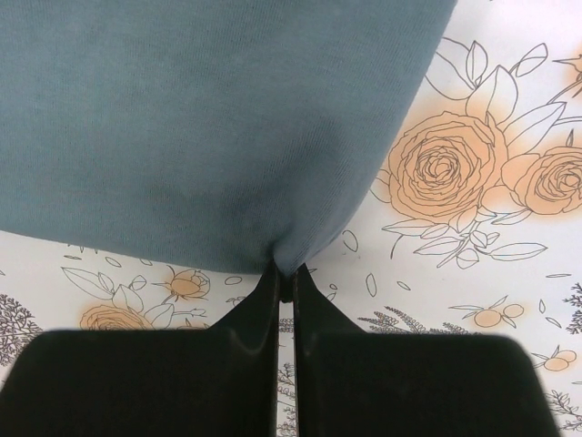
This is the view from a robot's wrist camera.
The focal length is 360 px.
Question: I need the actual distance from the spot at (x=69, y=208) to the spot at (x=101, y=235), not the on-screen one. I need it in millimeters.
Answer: 16mm

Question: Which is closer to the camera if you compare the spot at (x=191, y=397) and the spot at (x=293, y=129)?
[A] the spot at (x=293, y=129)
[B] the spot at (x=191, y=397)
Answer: B

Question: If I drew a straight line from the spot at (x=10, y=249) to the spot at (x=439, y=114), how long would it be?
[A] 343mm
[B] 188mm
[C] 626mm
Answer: B

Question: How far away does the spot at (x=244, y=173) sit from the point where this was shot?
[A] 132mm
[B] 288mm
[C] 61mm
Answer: A

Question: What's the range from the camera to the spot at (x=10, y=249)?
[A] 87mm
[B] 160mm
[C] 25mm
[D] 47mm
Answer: B

